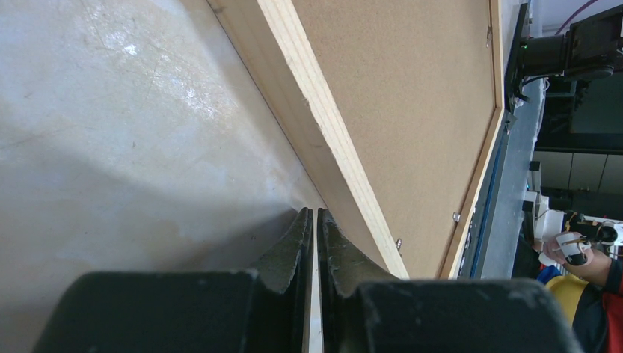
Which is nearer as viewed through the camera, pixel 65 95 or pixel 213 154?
pixel 65 95

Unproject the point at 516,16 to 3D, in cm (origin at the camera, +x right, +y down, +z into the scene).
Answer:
(34.2, -26.6, 52.8)

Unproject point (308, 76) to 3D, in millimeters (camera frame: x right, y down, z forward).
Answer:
(-1, -36, 115)

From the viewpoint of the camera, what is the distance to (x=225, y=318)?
0.101ft

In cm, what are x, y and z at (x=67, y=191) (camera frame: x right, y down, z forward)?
(-6.0, 0.4, 8.0)

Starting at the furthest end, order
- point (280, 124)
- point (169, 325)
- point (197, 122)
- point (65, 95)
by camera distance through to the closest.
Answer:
point (280, 124) > point (197, 122) > point (65, 95) > point (169, 325)

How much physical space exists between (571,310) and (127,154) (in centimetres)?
111.5

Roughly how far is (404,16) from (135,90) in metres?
0.17

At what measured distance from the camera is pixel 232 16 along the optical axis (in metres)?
0.10

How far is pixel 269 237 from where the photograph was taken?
5.38 inches

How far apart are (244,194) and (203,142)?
1.04 inches

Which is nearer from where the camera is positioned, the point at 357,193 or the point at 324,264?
the point at 324,264

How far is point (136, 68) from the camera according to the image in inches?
3.49

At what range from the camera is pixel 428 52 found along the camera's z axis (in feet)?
0.76

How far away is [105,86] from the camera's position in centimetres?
8.3

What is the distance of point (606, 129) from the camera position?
3429 mm

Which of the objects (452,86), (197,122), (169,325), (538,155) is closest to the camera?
(169,325)

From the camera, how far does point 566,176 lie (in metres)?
3.87

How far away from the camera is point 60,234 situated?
7.9 cm

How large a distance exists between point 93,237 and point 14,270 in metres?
0.02

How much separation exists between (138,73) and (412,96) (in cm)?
17.5

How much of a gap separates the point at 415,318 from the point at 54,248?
0.286 ft

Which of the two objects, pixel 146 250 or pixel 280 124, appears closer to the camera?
pixel 146 250
